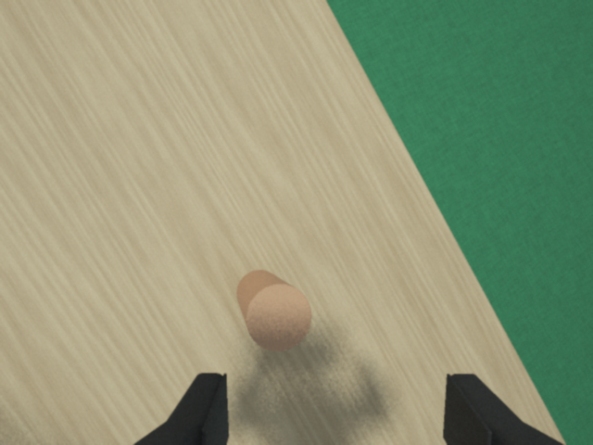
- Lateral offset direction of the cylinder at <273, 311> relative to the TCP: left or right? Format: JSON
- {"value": "left"}
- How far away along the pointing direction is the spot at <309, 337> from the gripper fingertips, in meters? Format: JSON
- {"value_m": 0.15}
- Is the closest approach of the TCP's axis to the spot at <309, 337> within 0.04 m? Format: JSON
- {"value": false}
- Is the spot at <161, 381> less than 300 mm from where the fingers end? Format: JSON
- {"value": true}
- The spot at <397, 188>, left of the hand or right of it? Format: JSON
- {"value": "right"}
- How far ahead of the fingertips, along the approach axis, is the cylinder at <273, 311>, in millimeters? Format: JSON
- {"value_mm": 67}
